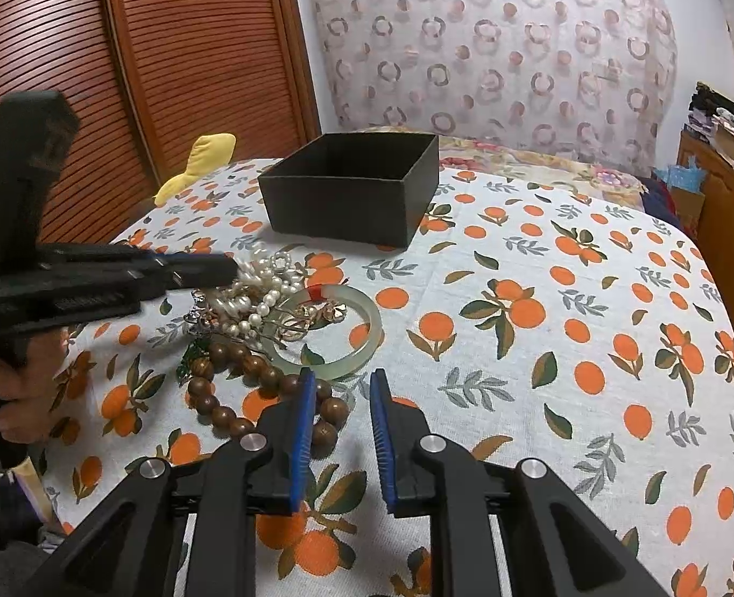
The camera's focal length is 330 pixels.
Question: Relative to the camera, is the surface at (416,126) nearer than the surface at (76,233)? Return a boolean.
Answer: False

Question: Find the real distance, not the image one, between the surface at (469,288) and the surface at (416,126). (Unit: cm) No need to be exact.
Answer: Approx. 212cm.

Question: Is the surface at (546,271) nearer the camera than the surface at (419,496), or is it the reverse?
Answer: The surface at (419,496).

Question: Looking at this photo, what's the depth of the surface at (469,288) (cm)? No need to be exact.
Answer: Approx. 22cm.

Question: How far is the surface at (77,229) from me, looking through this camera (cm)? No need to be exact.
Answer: Approx. 60cm.

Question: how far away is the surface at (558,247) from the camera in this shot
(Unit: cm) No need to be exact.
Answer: Approx. 24cm.

